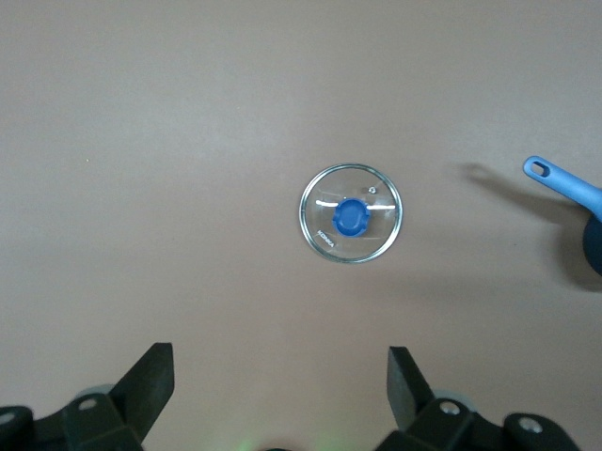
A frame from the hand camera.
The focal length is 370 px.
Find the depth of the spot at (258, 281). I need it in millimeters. 659 mm
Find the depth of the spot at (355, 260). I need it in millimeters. 639 mm
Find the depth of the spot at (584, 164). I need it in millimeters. 589 mm
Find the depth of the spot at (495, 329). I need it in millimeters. 640 mm
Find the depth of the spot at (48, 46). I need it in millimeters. 622 mm
